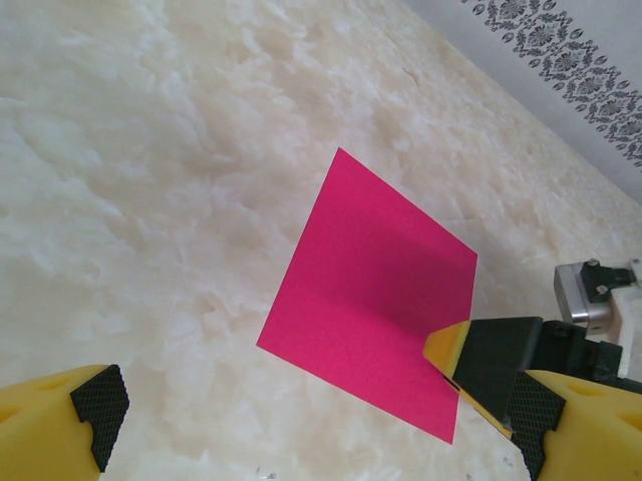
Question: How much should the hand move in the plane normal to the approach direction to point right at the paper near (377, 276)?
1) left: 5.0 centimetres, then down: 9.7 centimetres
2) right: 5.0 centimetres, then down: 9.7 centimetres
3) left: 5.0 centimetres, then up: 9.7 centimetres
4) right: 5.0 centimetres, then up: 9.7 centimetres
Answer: 2) right: 5.0 centimetres, then down: 9.7 centimetres

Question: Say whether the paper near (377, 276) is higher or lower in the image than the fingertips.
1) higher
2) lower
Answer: 1) higher

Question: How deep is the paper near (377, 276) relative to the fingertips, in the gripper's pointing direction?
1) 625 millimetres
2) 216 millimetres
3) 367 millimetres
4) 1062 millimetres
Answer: 2) 216 millimetres

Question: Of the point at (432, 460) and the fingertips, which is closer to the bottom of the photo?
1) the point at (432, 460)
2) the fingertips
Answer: 1) the point at (432, 460)

